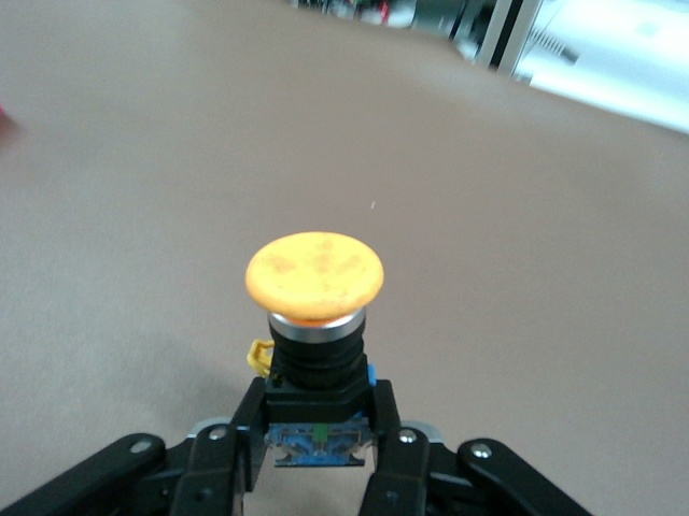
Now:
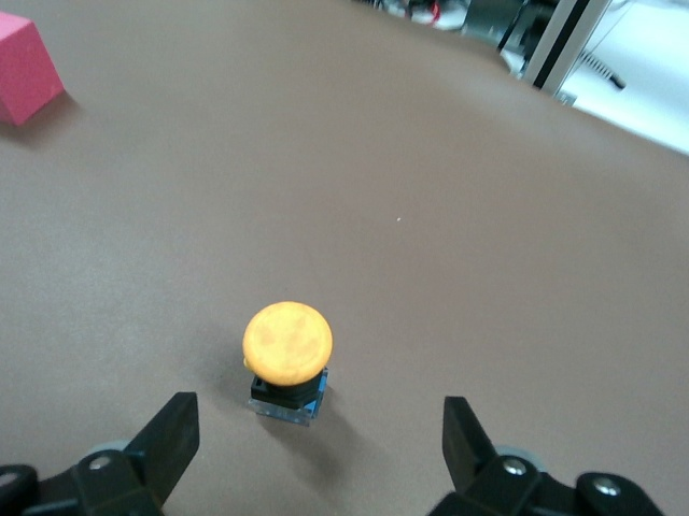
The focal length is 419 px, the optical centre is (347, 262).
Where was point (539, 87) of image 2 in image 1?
[495, 70]
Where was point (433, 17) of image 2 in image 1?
[382, 17]
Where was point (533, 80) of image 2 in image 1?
[487, 63]
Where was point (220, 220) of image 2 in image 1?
[184, 224]
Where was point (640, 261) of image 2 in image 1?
[619, 221]
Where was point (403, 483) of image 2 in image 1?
hidden
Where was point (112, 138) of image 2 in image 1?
[60, 154]
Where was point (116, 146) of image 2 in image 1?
[65, 162]
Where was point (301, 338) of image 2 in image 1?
moved
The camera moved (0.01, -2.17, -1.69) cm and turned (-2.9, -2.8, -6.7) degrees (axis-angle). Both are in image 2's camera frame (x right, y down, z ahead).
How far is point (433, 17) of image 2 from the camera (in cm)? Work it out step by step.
Match in image 1: (382, 17)
Lens distortion: small
Corrected for the turn = (382, 17) rotated by (2.9, 2.8, 6.7) degrees = (435, -7)
Disparity in y = -7 - 17 = -24 px
Pixels from centre = -7 - 262 = -269 px
Depth = (focal length · move down - pixels from centre · move ahead) / disparity = (419 · (-2.17) - (-269) · (-1.69)) / (-24) = (-909.23 - 454.61) / (-24) = -1363.84 / (-24) = 56.8 cm
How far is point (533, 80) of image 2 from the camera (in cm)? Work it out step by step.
Match in image 1: (487, 63)
Lens distortion: small
Corrected for the turn = (487, 63) rotated by (2.9, 2.8, 6.7) degrees = (539, 52)
Disparity in y = 52 - 80 = -28 px
Pixels from centre = 52 - 262 = -210 px
Depth = (focal length · move down - pixels from centre · move ahead) / disparity = (419 · (-2.17) - (-210) · (-1.69)) / (-28) = (-909.23 - 354.9) / (-28) = -1264.13 / (-28) = 45.1 cm
